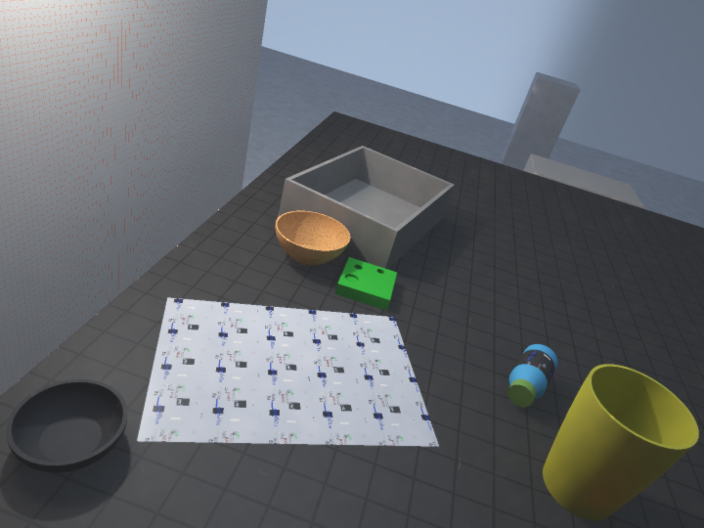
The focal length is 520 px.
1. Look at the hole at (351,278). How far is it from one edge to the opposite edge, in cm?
2.0 cm
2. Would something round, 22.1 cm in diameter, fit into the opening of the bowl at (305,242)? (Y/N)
N
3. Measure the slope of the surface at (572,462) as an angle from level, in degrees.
84 deg
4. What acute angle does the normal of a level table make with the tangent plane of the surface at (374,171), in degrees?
0 deg
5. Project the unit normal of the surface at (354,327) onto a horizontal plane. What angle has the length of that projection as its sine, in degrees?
0 deg
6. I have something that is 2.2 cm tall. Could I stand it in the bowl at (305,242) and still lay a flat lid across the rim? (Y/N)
Y
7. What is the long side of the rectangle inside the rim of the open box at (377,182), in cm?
25.8 cm
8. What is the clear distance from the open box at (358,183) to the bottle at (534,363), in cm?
23.6 cm
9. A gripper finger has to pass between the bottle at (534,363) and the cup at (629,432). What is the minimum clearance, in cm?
5.4 cm
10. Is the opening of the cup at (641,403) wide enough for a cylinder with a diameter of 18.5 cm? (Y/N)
N
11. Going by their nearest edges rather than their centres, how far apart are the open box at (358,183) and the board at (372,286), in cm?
1.6 cm
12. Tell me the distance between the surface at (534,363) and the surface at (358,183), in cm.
54.9 cm
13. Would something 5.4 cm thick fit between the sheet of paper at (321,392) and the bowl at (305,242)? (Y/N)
Y
